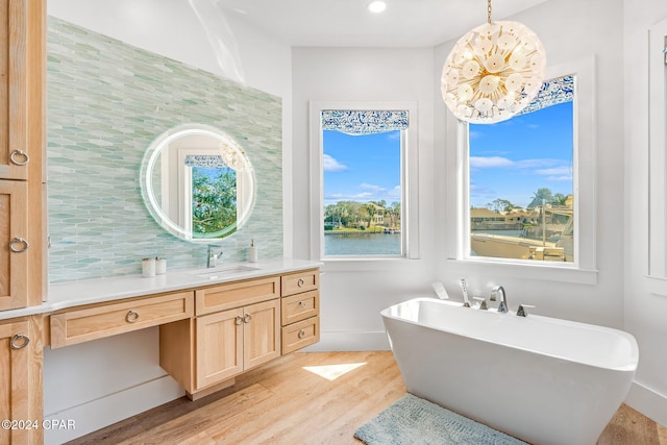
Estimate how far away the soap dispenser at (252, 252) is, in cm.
266.0
